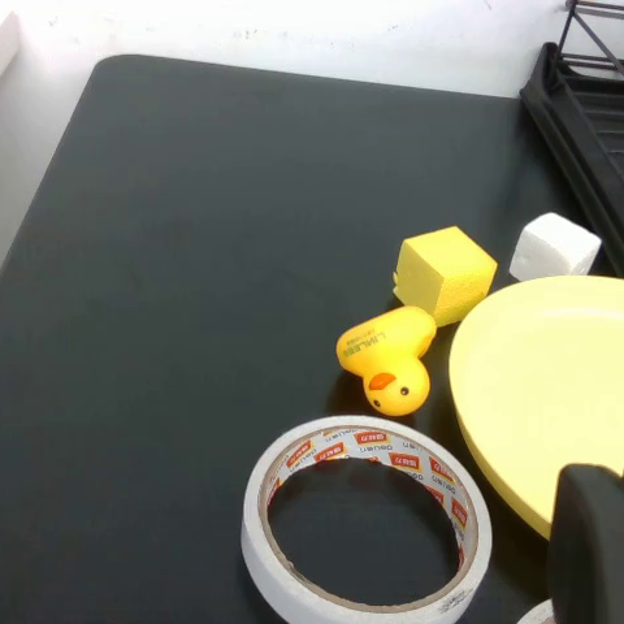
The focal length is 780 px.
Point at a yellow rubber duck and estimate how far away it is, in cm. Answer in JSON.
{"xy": [382, 350], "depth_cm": 34.8}
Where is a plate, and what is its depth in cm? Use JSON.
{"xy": [605, 371], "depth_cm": 39.2}
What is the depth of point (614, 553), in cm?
8.6
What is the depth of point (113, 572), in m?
0.276
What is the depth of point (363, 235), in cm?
46.6
